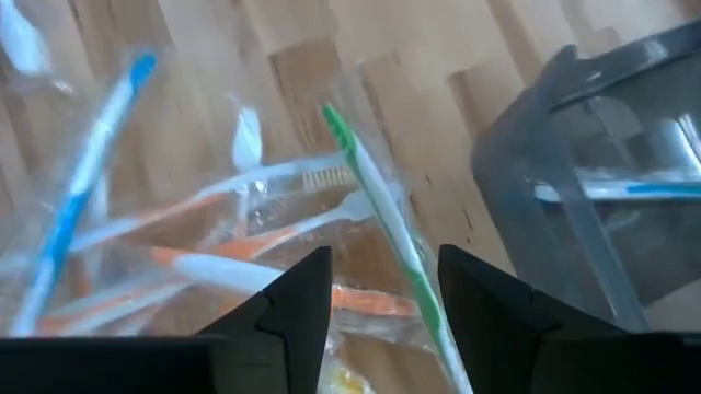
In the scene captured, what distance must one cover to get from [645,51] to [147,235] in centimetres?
29.7

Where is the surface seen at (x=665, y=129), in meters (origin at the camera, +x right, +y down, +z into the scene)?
(0.185, -0.040, 0.210)

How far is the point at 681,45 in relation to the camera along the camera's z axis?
217 mm

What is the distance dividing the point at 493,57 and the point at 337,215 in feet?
0.442

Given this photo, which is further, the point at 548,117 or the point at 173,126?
the point at 548,117

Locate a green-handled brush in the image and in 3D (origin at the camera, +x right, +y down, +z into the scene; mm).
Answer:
(397, 229), at (18, 15, 158)

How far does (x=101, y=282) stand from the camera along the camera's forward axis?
0.491 ft

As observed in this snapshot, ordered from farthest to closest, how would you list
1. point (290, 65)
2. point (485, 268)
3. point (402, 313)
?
point (290, 65), point (402, 313), point (485, 268)

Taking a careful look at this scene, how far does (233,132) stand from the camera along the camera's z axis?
0.612 feet

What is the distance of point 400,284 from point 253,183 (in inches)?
3.52

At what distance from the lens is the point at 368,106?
19.6 centimetres

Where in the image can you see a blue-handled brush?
[613, 190]

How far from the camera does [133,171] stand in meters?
0.178

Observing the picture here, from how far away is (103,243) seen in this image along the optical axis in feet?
0.497

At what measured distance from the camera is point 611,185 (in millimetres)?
174

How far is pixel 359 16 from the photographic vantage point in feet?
0.667

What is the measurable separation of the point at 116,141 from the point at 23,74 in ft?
0.192

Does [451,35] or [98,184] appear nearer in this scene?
[98,184]

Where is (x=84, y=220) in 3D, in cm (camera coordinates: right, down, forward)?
(-11.6, 1.0, 15.0)
